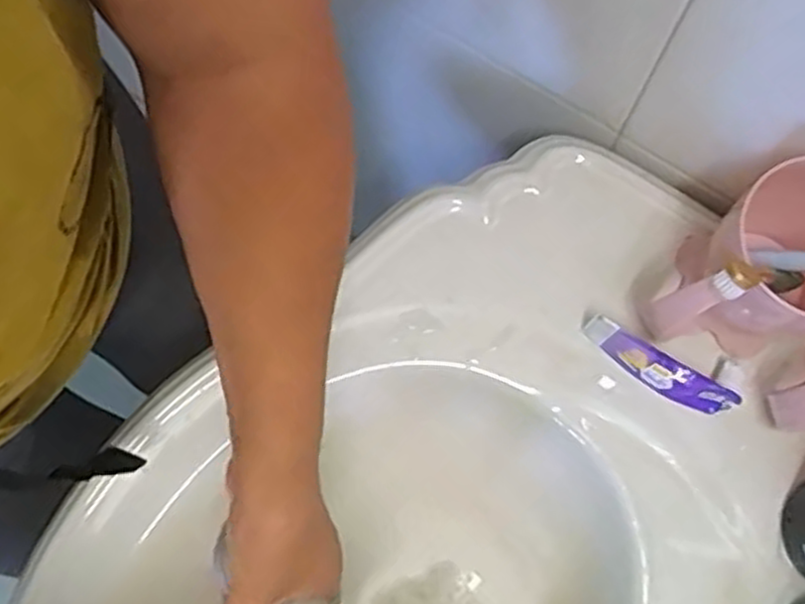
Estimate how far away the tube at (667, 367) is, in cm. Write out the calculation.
Endpoints: (581, 322), (730, 408)
True size ≈ 11.0 cm
Apparent size = √((730 − 581)² + (408 − 322)²) = 172 px
Focal length ≈ 790 px
Distance from the camera = focal length × true size ÷ apparent size = 790 × 11.0 ÷ 172 = 50.5 cm
